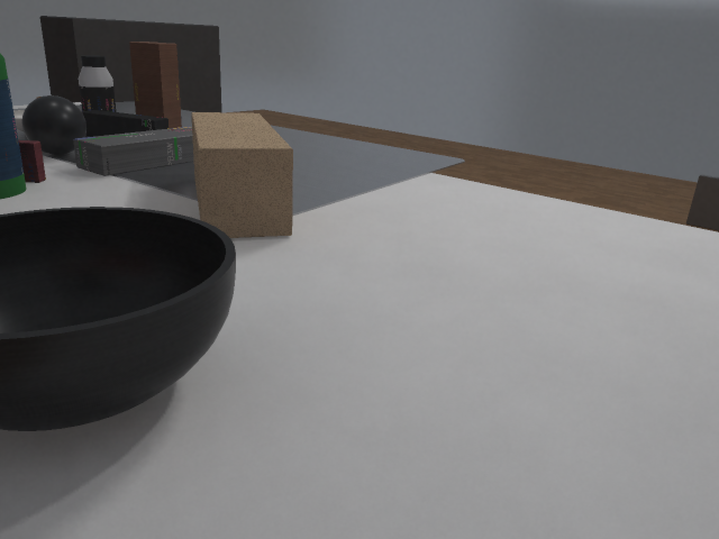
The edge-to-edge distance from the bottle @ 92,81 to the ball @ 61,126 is 14.0 cm.
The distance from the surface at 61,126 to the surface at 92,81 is 20.0 cm.
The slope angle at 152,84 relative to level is 90 degrees.
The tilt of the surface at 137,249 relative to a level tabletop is 77 degrees.
